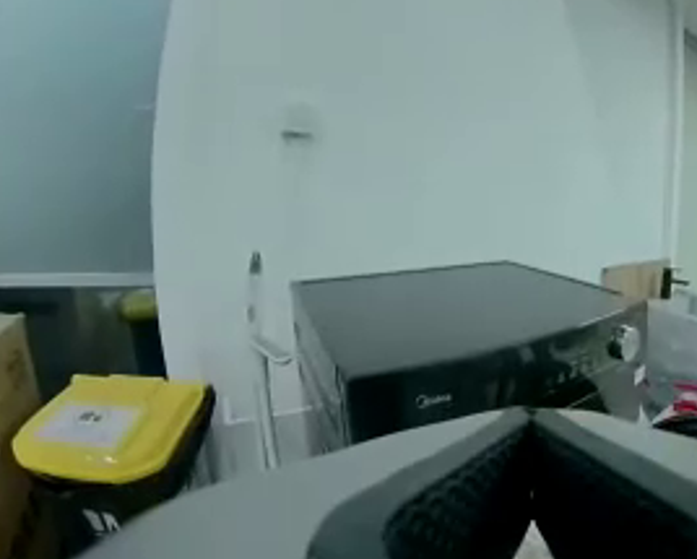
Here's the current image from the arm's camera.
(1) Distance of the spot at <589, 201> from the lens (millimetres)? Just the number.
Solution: 1469
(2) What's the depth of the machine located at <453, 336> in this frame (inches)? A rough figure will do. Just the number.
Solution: 22
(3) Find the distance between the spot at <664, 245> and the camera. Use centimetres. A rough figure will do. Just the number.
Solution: 172
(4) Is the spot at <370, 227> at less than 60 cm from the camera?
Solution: no
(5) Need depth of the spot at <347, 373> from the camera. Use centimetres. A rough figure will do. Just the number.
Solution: 49
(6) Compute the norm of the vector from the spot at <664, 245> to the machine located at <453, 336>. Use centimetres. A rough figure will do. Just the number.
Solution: 198
